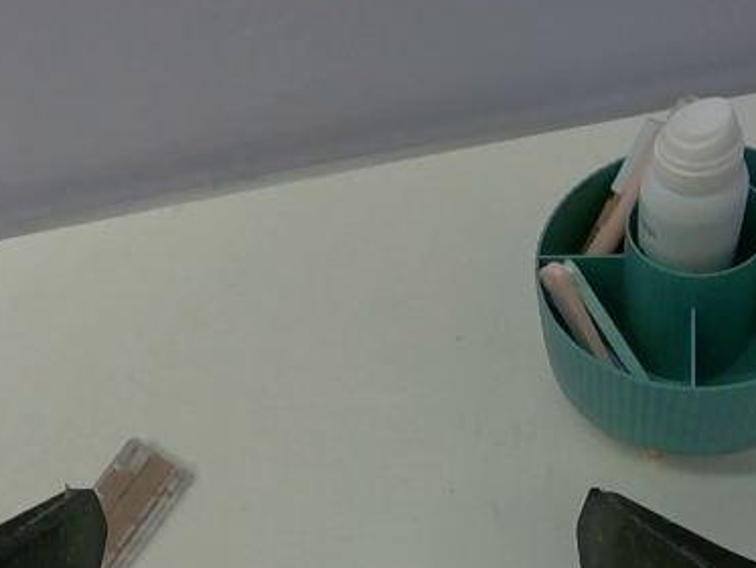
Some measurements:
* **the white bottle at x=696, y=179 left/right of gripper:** Right
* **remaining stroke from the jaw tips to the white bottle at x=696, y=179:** 7.6 inches
